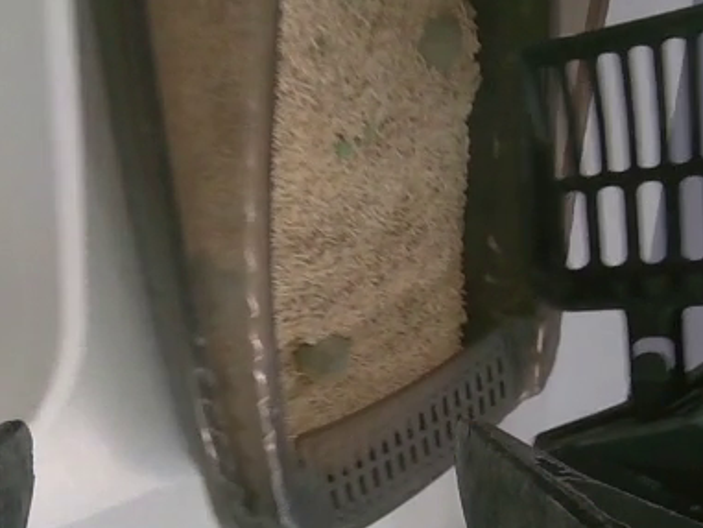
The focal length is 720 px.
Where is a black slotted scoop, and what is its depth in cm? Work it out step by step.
Pixel: (663, 209)
Opposite edges: (657, 16), (667, 398)
Size in the image = √((667 - 657)² + (398 - 16)²) = 382 px
Real size ≈ 15.3 cm
Depth = focal length · real size / size in the image = 720 · 15.3 / 382 = 28.8 cm
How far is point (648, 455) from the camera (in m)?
0.301
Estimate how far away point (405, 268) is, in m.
0.426
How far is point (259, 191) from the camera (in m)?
0.251
